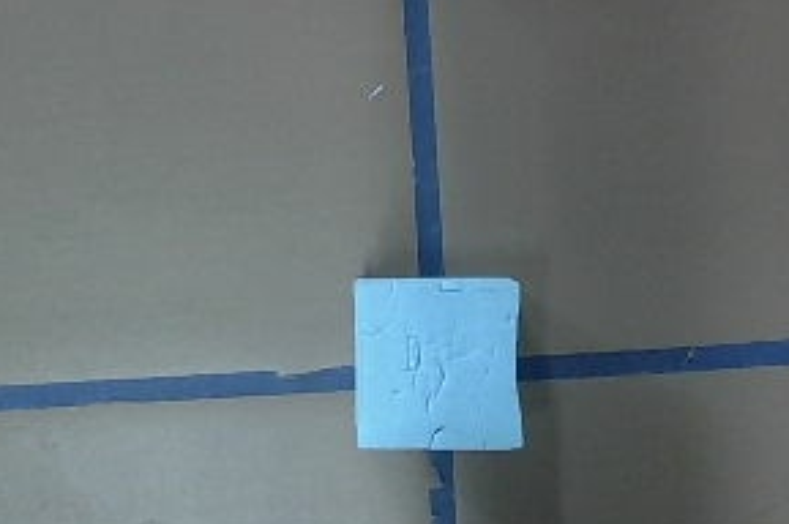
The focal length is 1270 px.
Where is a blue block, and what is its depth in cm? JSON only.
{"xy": [435, 342], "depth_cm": 44.9}
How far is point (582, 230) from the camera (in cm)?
50.5
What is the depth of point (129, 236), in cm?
51.2
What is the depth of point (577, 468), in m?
0.509
